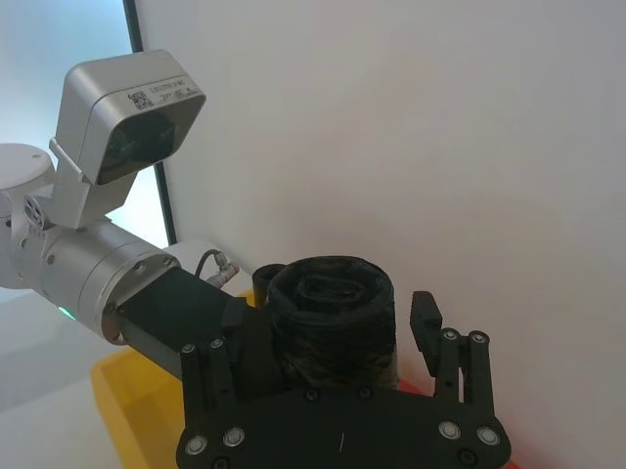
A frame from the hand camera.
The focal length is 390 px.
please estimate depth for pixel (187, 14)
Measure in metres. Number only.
0.568
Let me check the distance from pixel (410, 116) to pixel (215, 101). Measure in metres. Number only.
0.359
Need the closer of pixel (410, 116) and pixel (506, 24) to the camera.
pixel (506, 24)
